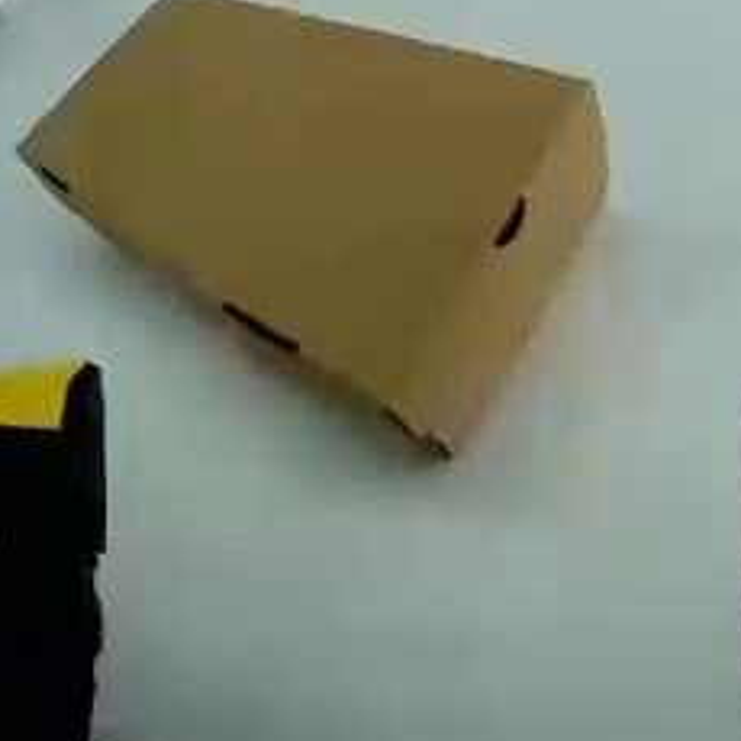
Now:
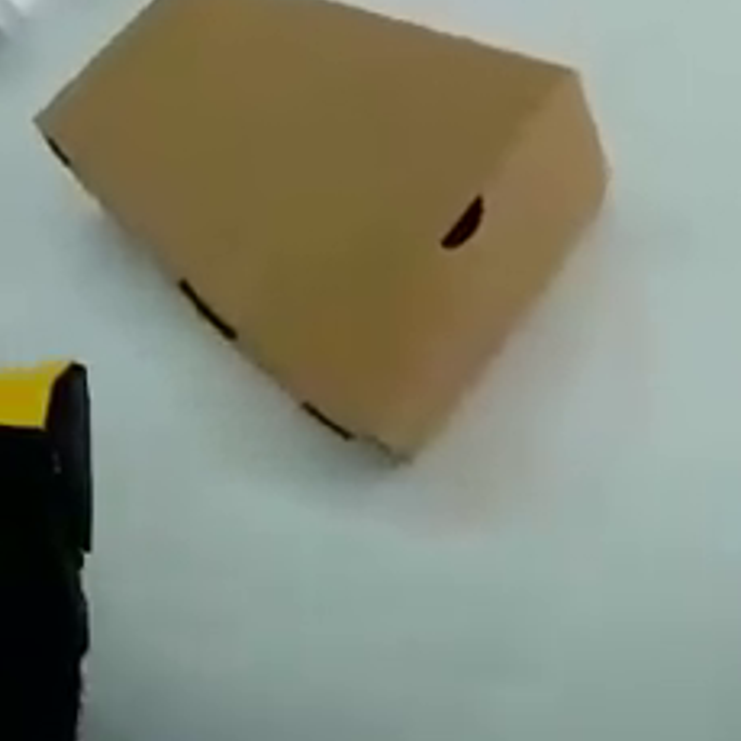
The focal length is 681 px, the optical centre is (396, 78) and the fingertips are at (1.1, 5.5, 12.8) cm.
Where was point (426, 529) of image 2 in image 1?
[459, 526]
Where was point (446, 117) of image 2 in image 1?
[473, 128]
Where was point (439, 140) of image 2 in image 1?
[471, 148]
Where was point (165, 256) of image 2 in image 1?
[187, 268]
